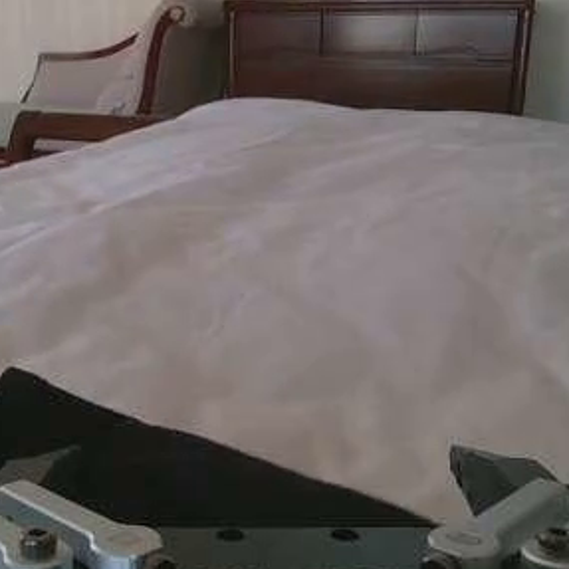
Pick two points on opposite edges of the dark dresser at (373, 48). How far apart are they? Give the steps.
Physical size ≈ 111.4 cm
Endpoints: (231, 43), (528, 54)
Size in pixels = √((528 − 231)² + (54 − 43)²) = 297 px
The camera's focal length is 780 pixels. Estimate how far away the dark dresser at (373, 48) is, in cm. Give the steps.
Depth = focal length × physical size ÷ size in pixels = 780 × 111.4 ÷ 297 = 292.6 cm
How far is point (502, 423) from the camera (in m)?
0.351
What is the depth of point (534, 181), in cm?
79.5
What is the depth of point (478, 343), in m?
0.429
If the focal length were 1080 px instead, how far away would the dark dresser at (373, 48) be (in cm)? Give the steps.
Depth = focal length × physical size ÷ size in pixels = 1080 × 111.4 ÷ 297 = 405.1 cm
